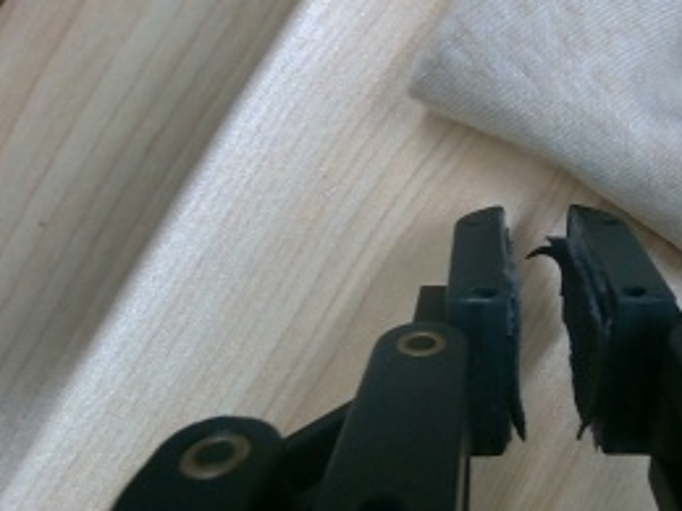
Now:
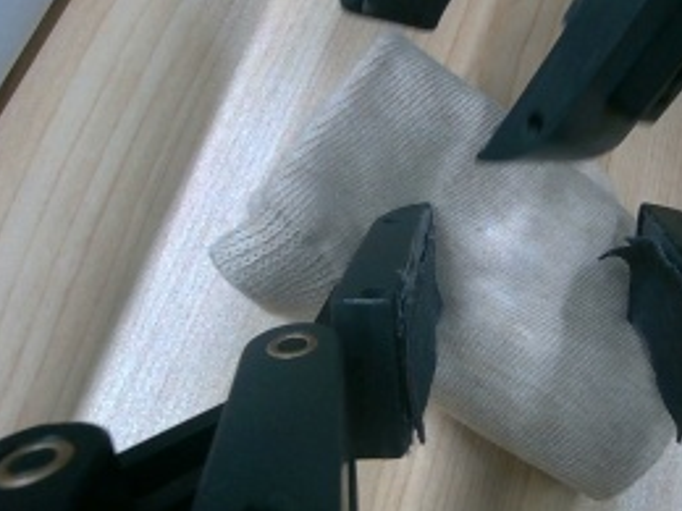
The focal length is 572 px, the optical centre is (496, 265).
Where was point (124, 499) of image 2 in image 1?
on the gripper
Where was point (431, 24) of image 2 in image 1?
out of view
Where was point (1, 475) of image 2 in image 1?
on the gripper
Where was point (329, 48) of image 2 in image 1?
out of view
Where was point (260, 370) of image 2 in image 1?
on the gripper
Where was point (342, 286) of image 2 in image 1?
on the gripper
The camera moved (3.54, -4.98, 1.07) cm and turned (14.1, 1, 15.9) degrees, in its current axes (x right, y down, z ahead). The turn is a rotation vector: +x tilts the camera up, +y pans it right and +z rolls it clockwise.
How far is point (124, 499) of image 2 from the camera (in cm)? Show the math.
Same point in image 1: it moves with the camera, so can't triangulate
Depth by eye ≈ 6.1 cm
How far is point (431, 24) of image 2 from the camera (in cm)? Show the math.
Same point in image 1: out of view, so can't triangulate
Depth by eye ≈ 11.6 cm
